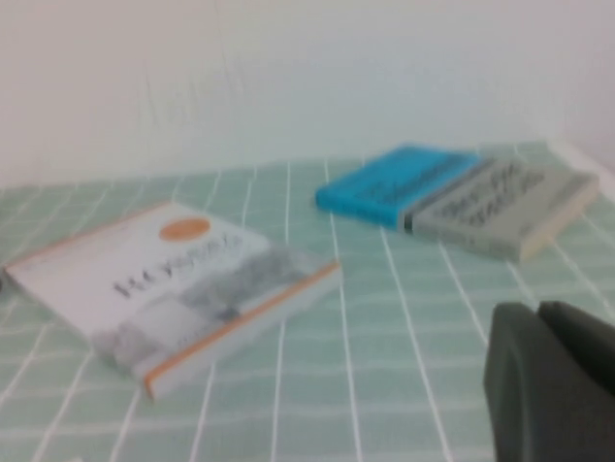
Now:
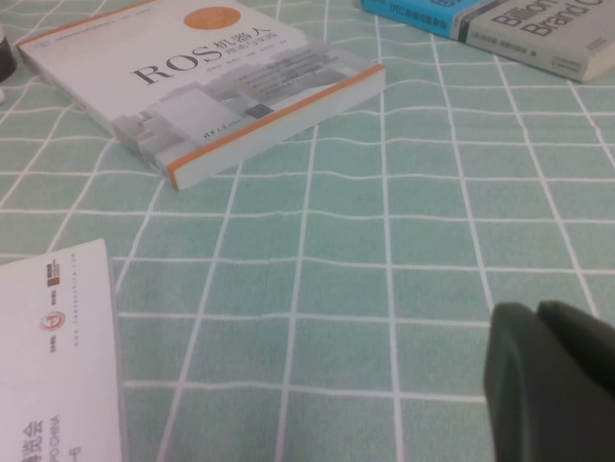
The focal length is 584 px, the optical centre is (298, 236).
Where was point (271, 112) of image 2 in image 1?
[239, 315]
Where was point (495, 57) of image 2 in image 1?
[440, 246]
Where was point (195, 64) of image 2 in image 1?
[169, 275]
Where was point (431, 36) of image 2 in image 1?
[381, 229]
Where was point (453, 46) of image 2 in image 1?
[402, 237]
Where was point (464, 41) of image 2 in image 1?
[410, 233]
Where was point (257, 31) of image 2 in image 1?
[225, 239]
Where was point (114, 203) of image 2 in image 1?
[91, 419]
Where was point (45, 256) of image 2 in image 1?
out of view
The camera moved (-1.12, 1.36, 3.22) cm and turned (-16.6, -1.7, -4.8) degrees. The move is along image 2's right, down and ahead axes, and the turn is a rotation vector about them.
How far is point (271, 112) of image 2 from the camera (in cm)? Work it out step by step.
Match in image 1: (239, 315)
Lens distortion: small
With the camera's turn undone = (239, 315) rotated by (16.6, 1.7, 4.8) degrees = (257, 140)
Parallax in y = 140 − 112 = 28 px
Pixels from centre = 140 − 236 = -96 px
Depth = (focal length × move down − pixels from centre × move ahead) ÷ parallax = (584 × 1.36 − (-96) × 3.22) ÷ 28 = (794.24 − (-309.12)) ÷ 28 = 1103.36 ÷ 28 = 39.4 cm
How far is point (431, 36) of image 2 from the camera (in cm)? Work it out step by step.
Match in image 1: (381, 229)
Lens distortion: small
With the camera's turn undone = (381, 229) rotated by (16.6, 1.7, 4.8) degrees = (411, 62)
Parallax in y = 62 − 36 = 26 px
Pixels from centre = 62 − 236 = -174 px
Depth = (focal length × move down − pixels from centre × move ahead) ÷ parallax = (584 × 1.36 − (-174) × 3.22) ÷ 26 = (794.24 − (-560.28)) ÷ 26 = 1354.52 ÷ 26 = 52.1 cm
